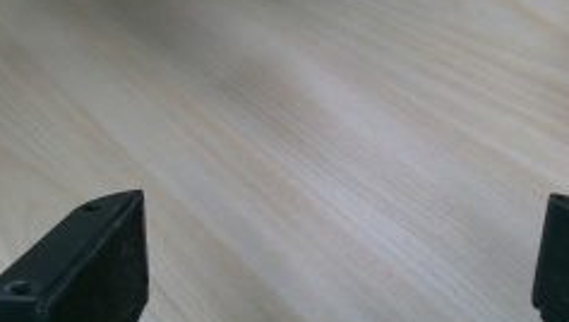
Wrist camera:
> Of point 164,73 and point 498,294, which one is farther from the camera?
Point 164,73.
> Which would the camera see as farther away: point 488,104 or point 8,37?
Point 8,37.
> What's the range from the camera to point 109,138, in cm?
18.8 centimetres.
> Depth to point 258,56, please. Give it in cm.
20.2 centimetres.
